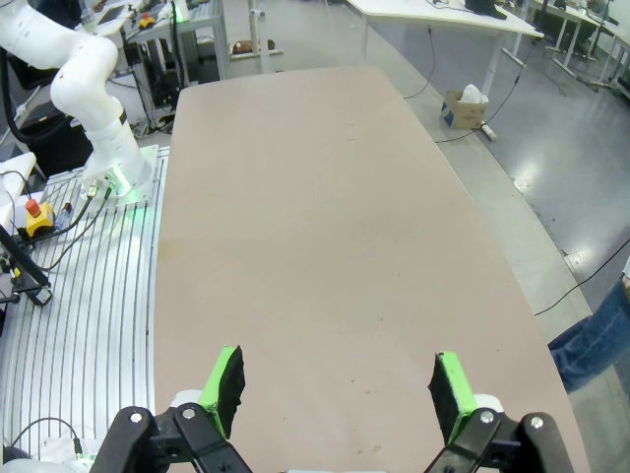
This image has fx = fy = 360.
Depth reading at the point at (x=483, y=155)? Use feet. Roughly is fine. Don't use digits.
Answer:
Seven feet.
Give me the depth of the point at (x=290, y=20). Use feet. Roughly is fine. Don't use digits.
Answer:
Twelve feet.
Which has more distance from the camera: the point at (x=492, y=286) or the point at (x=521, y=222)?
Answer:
The point at (x=521, y=222).
